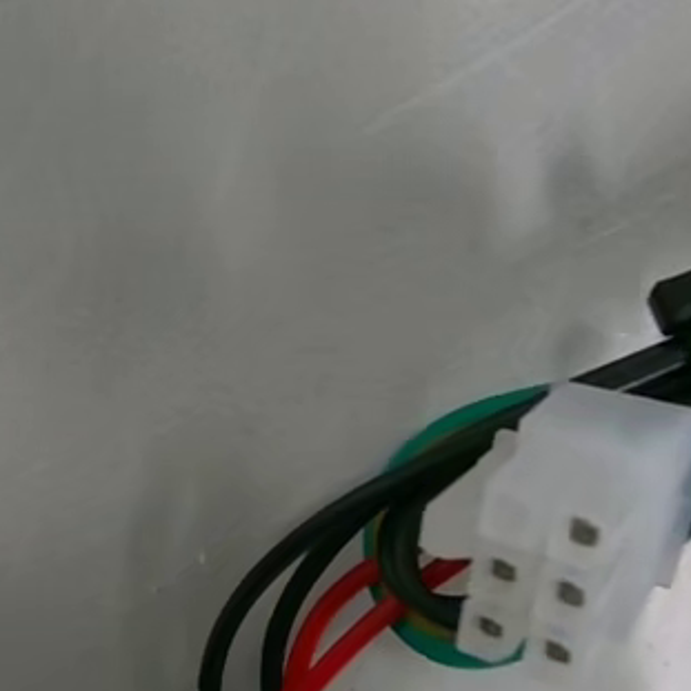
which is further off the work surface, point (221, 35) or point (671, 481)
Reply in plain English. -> Of point (221, 35) and point (671, 481), point (671, 481) is higher.
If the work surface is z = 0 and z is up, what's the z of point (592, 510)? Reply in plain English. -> Relative to the work surface, the height of point (592, 510) is 1.4 inches.
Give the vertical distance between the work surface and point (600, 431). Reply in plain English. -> Point (600, 431) is 1.2 inches above the work surface.
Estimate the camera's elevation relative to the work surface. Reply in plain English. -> The lens's height over the work surface is 3.3 inches.
